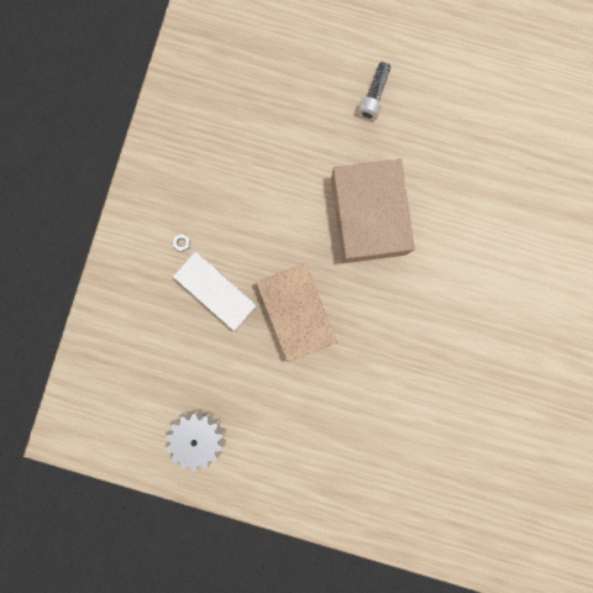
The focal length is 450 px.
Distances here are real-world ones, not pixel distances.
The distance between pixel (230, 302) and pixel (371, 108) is 8 inches.
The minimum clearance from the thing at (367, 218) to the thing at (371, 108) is 2 inches.
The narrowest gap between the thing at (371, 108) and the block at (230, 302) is 7 inches.
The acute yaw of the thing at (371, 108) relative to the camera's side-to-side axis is 70°.
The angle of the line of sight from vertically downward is 3°.
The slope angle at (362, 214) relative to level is 0°.
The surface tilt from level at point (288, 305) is 0°.
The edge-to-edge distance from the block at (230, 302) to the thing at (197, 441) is 3 inches.
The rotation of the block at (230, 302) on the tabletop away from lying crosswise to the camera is 41°.
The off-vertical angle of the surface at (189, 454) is 90°.
